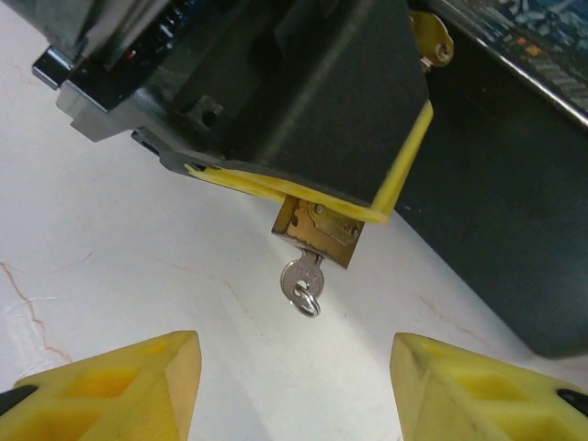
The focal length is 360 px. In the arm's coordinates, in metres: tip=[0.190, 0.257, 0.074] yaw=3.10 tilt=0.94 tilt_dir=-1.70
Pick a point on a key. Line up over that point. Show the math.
Key: pixel (302, 278)
Spot straight below the gripper: (279, 369)
Gap right in the picture ≈ 0.003 m
Gap up in the picture ≈ 0.023 m
Picture right, in the arm's axes = (cos(yaw), sin(yaw)) = (cos(3.10), sin(3.10)) = (-0.999, 0.042)
Picture up, in the arm's axes = (-sin(yaw), cos(yaw)) = (-0.042, -0.999)
Move = gap right * picture right + gap up * picture up = 0.003 * (-0.999, 0.042) + 0.023 * (-0.042, -0.999) = (-0.004, -0.023) m
Goal = tip + move = (0.190, 0.257) + (-0.004, -0.023) = (0.186, 0.234) m
Distance to move = sqrt((-0.004)^2 + (-0.023)^2) = 0.023 m
Already lined up (within 0.02 m)? 0.023 >= 0.02, so no
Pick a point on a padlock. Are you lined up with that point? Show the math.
Padlock: pixel (318, 230)
Spot straight below the gripper: (279, 369)
Gap right in the picture ≈ 0.006 m
Gap up in the picture ≈ 0.033 m
Picture right, in the arm's axes = (cos(yaw), sin(yaw)) = (cos(3.10), sin(3.10)) = (-0.999, 0.042)
Picture up, in the arm's axes = (-sin(yaw), cos(yaw)) = (-0.042, -0.999)
Move = gap right * picture right + gap up * picture up = 0.006 * (-0.999, 0.042) + 0.033 * (-0.042, -0.999) = (-0.007, -0.033) m
Goal = tip + move = (0.190, 0.257) + (-0.007, -0.033) = (0.183, 0.224) m
Distance to move = sqrt((-0.007)^2 + (-0.033)^2) = 0.034 m
Lined up (within 0.02 m)? 0.034 >= 0.02, so no
